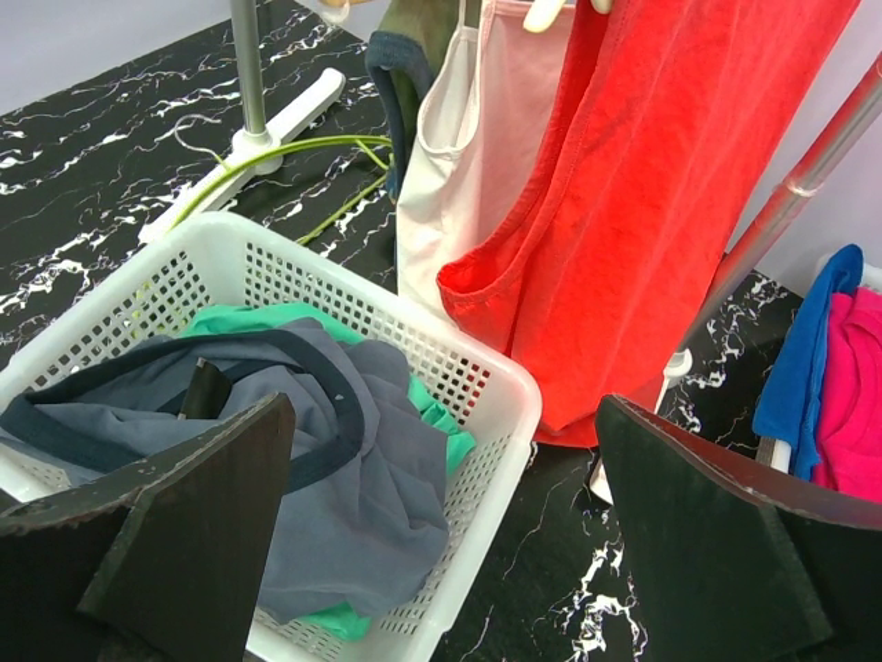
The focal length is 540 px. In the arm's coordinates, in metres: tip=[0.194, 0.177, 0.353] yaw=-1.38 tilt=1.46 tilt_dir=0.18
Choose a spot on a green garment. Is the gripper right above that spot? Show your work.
Green garment: pixel (341, 621)
Where the gripper would land: (390, 565)
Offset right in the picture: about -0.029 m
Offset up in the picture: about -0.024 m
Picture right, in the arm's axes = (cos(yaw), sin(yaw)) = (cos(-1.38), sin(-1.38)) = (0.190, -0.982)
Picture up, in the arm's axes = (-sin(yaw), cos(yaw)) = (0.982, 0.190)
Move = offset right * picture right + offset up * picture up = -0.029 * (0.190, -0.982) + (-0.024) * (0.982, 0.190) = (-0.029, 0.024) m
Goal = tip + move = (0.194, 0.177) + (-0.029, 0.024) = (0.165, 0.201) m
Distance to move = sqrt((-0.029)^2 + 0.024^2) = 0.038 m
Lined up (within 0.02 m)? 0.038 >= 0.02, so no
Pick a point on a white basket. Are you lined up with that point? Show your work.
White basket: pixel (218, 258)
Where the gripper would land: (390, 565)
Offset right in the picture: about -0.170 m
Offset up in the picture: about 0.267 m
Picture right, in the arm's axes = (cos(yaw), sin(yaw)) = (cos(-1.38), sin(-1.38)) = (0.190, -0.982)
Picture up, in the arm's axes = (-sin(yaw), cos(yaw)) = (0.982, 0.190)
Move = offset right * picture right + offset up * picture up = -0.170 * (0.190, -0.982) + 0.267 * (0.982, 0.190) = (0.230, 0.218) m
Goal = tip + move = (0.194, 0.177) + (0.230, 0.218) = (0.424, 0.395) m
Distance to move = sqrt(0.230^2 + 0.218^2) = 0.317 m
Lined up (within 0.02 m)? 0.317 >= 0.02, so no
